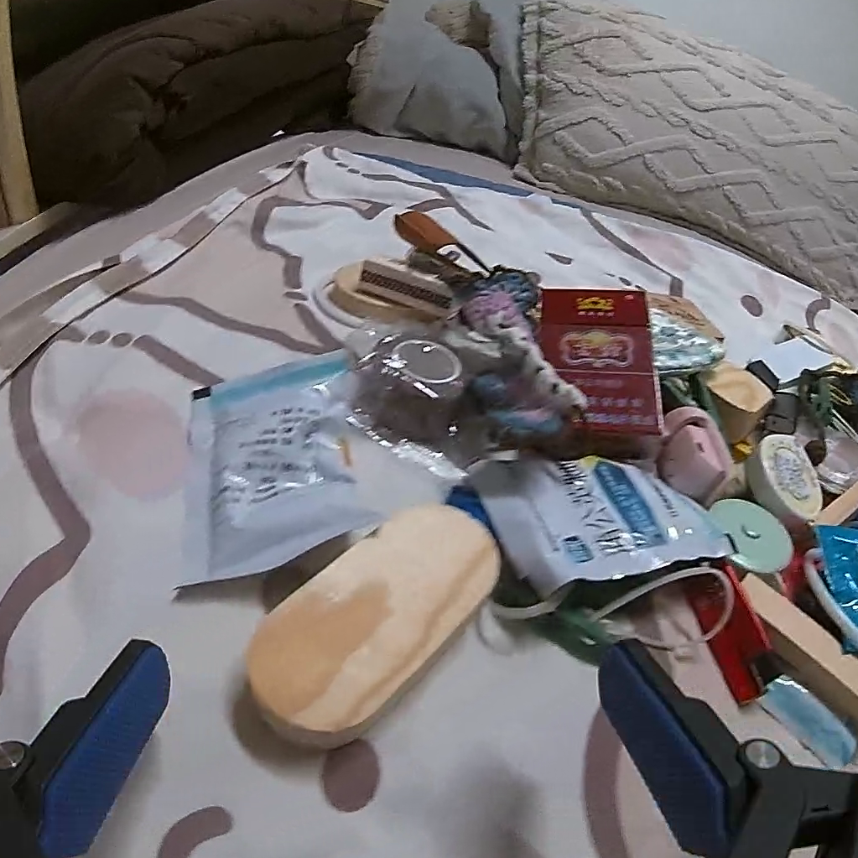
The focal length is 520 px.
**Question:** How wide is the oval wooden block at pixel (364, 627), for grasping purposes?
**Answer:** 3.8 cm.

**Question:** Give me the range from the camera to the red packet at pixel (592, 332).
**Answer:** 21.4 cm.

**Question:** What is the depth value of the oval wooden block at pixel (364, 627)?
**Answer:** 13.0 cm.

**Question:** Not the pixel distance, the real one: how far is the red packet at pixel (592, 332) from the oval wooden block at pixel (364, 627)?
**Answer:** 17.1 cm.

